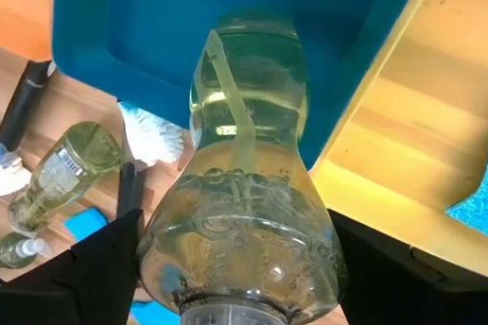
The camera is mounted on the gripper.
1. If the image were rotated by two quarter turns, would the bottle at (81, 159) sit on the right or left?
right
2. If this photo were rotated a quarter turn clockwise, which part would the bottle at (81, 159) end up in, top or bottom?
top
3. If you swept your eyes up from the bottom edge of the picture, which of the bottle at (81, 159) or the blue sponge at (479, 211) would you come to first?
the blue sponge
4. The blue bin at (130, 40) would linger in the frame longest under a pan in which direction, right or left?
left
